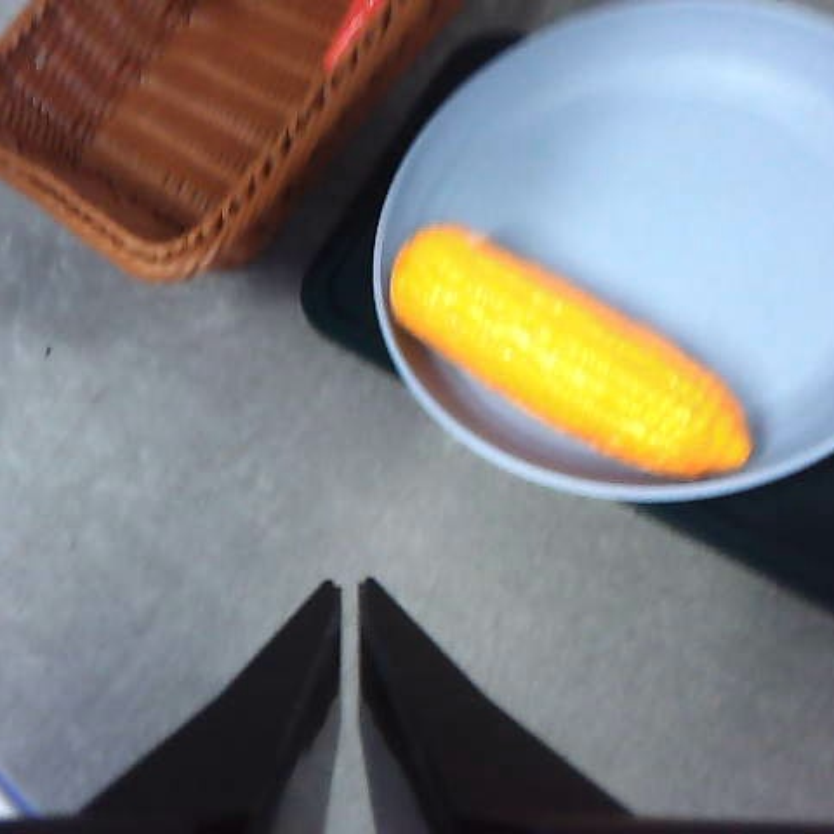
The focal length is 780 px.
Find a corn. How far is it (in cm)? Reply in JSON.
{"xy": [542, 343], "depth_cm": 26.2}
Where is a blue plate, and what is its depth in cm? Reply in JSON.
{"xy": [681, 155], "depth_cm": 31.3}
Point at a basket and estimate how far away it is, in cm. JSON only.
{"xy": [164, 125], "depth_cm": 41.0}
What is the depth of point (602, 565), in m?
0.28
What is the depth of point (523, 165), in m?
0.33
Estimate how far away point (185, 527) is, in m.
0.33
